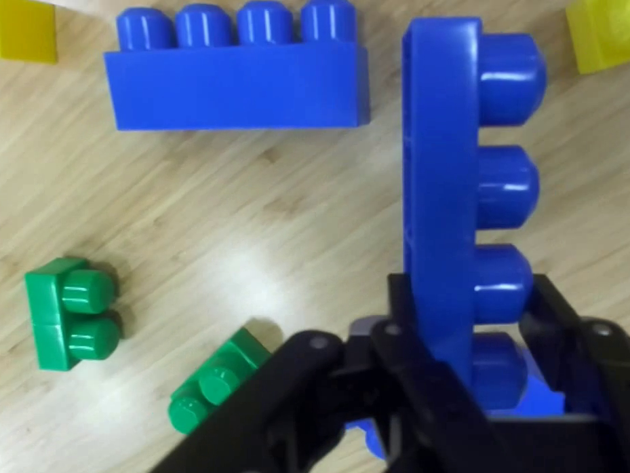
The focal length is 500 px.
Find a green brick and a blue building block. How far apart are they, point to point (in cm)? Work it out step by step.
Green brick: at (69, 289), depth ≈ 28.6 cm
Blue building block: at (195, 82), depth ≈ 23.5 cm
Offset in the image plane ≈ 13.7 cm
Depth offset = 28.6 - 23.5 = 5.1 cm
Distance = √(offset in the image plane² + depth offset²) = √(13.7² + 5.1²) = 14.6 cm
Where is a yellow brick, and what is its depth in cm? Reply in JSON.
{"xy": [623, 29], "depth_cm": 17.9}
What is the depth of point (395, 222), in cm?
26.8
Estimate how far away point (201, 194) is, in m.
0.284
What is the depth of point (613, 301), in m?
0.262
